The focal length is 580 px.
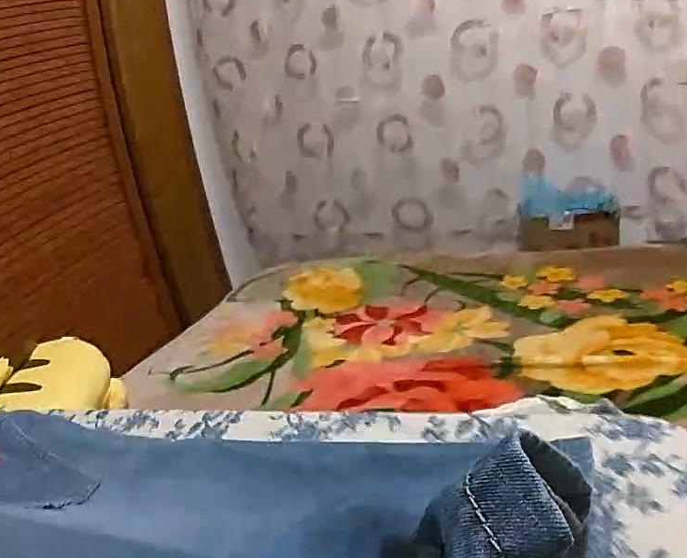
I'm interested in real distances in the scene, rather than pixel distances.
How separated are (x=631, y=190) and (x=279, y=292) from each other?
123.8cm

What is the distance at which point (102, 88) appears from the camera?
1.296m

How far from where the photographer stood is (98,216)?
4.255 feet

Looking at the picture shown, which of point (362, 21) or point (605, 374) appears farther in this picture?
point (362, 21)

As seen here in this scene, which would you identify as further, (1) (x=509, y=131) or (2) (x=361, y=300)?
(1) (x=509, y=131)

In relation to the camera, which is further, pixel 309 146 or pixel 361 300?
pixel 309 146

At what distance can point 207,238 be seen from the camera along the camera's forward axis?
231.8cm

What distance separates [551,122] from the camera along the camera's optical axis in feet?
6.150

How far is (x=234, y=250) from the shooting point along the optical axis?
8.336 ft

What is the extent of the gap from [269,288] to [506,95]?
1.059m

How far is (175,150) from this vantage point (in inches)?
83.76

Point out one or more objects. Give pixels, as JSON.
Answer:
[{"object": "jeans", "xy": [185, 538]}]

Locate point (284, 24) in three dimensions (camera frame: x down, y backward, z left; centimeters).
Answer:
(-97.1, -206.8, 26.5)

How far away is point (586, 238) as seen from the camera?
5.632ft

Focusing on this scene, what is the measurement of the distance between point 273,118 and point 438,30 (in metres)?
0.713

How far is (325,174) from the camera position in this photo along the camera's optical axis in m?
2.259

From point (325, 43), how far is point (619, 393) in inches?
67.62

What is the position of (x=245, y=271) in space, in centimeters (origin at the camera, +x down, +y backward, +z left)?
(-4.7, -260.1, 43.7)
